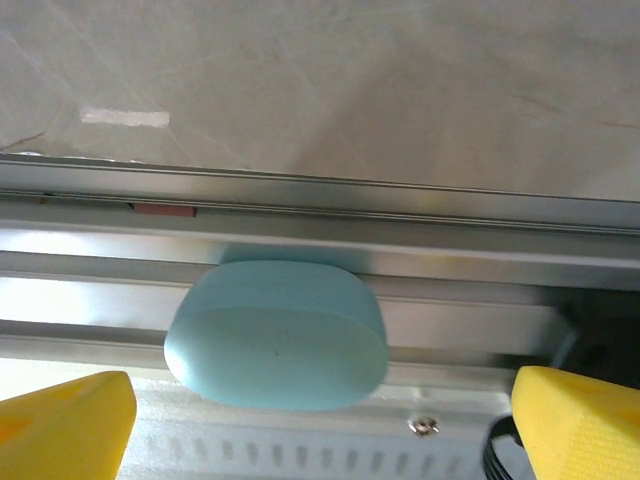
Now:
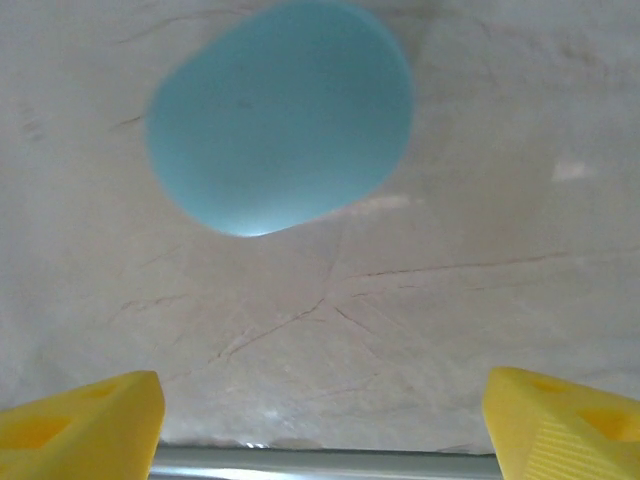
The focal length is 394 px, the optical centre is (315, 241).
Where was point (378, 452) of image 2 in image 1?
out of view
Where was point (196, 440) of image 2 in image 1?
out of view
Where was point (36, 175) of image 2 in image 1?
out of view
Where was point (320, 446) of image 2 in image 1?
out of view
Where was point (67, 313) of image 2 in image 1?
out of view
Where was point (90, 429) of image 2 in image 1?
on the gripper
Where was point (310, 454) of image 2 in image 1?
out of view
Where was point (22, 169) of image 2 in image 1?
out of view
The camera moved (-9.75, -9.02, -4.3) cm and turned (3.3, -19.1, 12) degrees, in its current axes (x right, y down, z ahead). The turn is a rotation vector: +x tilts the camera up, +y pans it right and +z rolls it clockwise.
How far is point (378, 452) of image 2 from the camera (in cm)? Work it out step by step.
Same point in image 1: out of view, so can't triangulate
Depth ~ 17.4 cm
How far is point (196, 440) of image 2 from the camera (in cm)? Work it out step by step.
Same point in image 1: out of view, so can't triangulate
Depth ~ 20.1 cm
